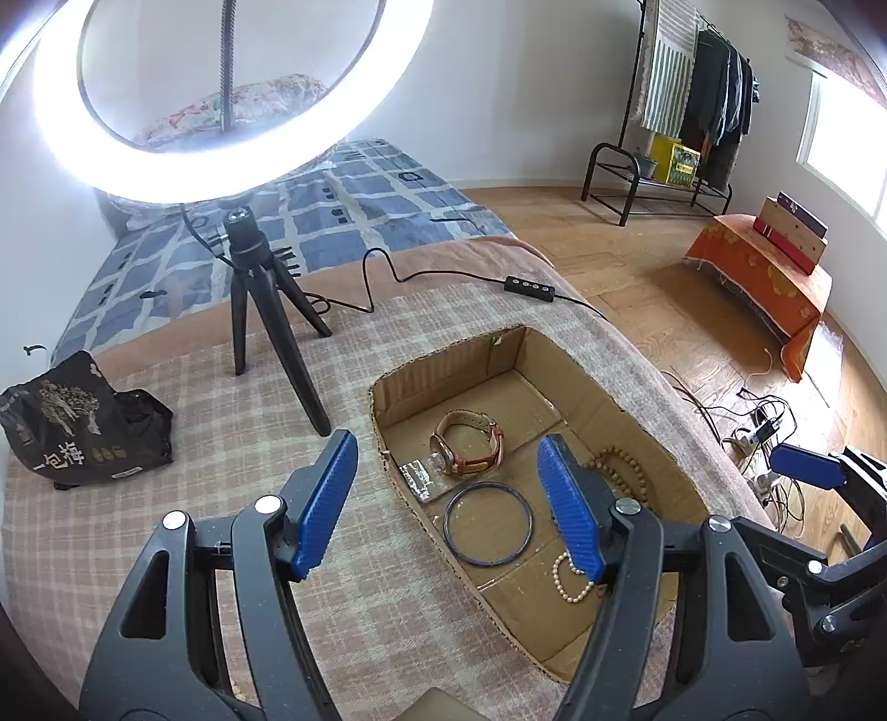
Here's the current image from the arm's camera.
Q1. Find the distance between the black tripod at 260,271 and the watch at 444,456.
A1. about 20.0 cm

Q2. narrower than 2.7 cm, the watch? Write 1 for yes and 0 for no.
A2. 0

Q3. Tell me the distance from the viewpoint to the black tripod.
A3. about 23.0 cm

